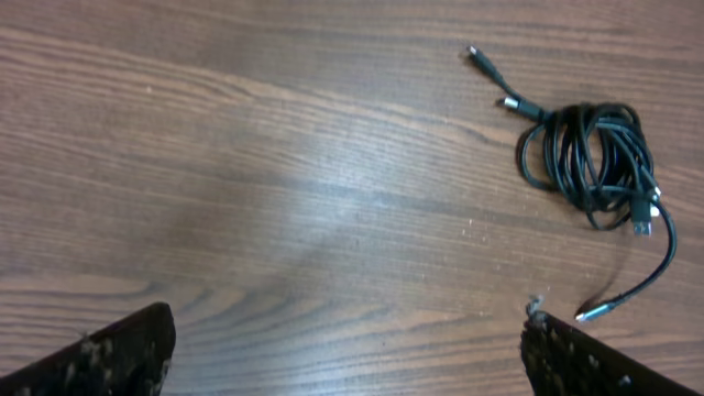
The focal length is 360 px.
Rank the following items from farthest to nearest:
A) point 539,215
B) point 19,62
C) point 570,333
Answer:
point 539,215, point 19,62, point 570,333

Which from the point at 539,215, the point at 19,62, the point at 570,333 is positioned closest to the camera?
the point at 570,333

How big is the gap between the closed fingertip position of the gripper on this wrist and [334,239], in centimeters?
19.1

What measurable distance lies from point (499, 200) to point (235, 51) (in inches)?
9.82

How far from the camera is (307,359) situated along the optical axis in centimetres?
28.1

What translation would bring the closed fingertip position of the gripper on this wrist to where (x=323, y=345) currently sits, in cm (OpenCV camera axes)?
(-2.2, 8.3, 18.9)

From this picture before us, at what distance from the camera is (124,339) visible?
0.075 m

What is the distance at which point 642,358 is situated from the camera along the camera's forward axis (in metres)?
0.341

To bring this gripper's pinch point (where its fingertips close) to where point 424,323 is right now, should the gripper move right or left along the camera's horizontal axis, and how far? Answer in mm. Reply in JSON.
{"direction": "right", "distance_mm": 60}

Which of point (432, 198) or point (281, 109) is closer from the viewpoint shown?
point (281, 109)

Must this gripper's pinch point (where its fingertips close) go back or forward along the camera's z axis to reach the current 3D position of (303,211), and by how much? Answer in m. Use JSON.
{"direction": "forward", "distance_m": 0.185}

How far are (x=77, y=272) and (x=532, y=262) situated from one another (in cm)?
36.3

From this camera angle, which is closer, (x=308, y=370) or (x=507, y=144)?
(x=308, y=370)

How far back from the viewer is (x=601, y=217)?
0.331 m

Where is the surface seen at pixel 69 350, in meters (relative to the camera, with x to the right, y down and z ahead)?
(-0.054, 0.029, 0.067)

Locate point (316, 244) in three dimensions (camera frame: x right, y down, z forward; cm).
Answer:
(-2.9, 3.6, 28.3)

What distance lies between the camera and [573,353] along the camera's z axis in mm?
74

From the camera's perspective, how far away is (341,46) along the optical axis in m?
0.286

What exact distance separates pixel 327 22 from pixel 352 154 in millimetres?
107

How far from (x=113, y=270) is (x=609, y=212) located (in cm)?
42.3

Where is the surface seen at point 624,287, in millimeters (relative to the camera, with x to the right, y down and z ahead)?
(258, 85, 337)

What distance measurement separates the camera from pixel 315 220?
0.283m

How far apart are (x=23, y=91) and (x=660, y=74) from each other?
0.539 meters

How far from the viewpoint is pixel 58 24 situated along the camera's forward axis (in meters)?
0.250

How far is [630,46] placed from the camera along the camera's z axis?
33.8cm

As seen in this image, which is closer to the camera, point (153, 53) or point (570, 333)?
point (570, 333)

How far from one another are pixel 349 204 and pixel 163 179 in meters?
0.140
